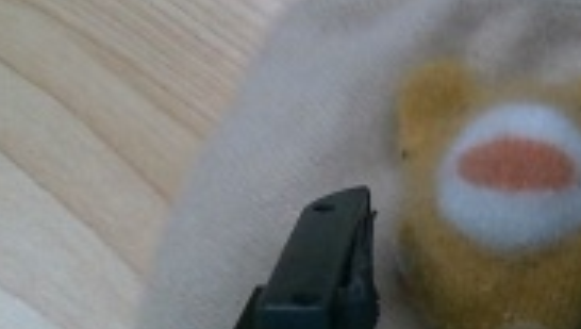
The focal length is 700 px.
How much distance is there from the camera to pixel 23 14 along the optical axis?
0.505 feet

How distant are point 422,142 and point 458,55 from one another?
0.72 inches

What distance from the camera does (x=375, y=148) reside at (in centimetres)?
10.4

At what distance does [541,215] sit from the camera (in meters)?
0.082

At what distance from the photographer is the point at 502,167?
0.275 ft

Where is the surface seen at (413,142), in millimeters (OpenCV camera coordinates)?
(18, -3, 98)

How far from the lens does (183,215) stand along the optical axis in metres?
0.131

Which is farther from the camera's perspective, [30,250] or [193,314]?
[30,250]

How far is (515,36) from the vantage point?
11.6 centimetres

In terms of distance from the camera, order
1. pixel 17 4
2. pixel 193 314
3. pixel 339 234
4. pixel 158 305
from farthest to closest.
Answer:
pixel 17 4 > pixel 158 305 > pixel 193 314 > pixel 339 234

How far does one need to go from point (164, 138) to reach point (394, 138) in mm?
53

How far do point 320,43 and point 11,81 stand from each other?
6.7cm

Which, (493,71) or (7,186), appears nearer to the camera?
(493,71)

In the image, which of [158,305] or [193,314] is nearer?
[193,314]

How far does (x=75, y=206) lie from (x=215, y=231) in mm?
42

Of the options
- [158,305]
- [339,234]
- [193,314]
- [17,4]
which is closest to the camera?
[339,234]

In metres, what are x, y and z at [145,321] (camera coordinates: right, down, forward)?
(-0.025, 0.027, 0.128)

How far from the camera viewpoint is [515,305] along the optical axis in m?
0.084

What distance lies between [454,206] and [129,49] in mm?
84

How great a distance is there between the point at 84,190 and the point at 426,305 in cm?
7.6

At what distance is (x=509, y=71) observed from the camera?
10.3 cm

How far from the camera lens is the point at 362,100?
106 millimetres

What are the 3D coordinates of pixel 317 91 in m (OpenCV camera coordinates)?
(0.005, -0.011, 0.111)
